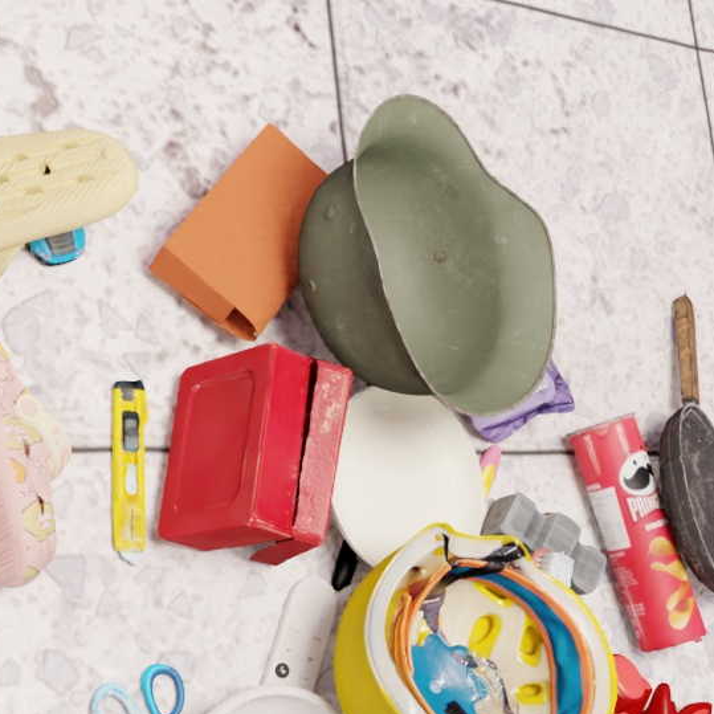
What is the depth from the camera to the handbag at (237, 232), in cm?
106.3
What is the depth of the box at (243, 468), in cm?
98.2
